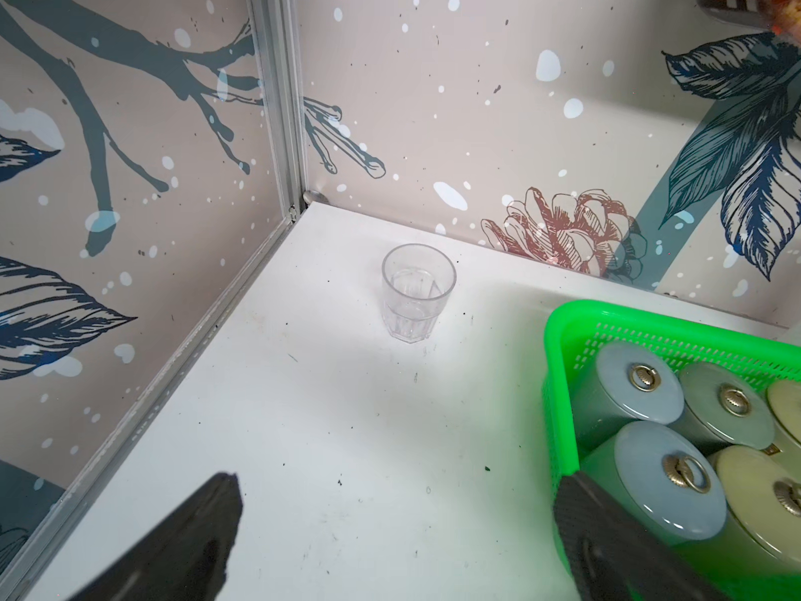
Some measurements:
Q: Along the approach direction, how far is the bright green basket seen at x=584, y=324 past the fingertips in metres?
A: Something like 0.244 meters.
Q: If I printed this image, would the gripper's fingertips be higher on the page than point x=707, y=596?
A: Yes.
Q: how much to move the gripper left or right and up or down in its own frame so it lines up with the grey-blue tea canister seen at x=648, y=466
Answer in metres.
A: Shift 0.180 meters right and 0.127 meters down.
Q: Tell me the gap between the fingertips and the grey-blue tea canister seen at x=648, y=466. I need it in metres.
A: 0.243 meters, roughly.
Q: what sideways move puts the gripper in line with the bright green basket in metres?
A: Something like 0.196 meters right.
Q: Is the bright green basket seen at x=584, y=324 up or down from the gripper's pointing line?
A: You'd move down.
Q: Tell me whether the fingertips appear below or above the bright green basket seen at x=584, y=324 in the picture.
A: In the picture, the fingertips are below the bright green basket seen at x=584, y=324.
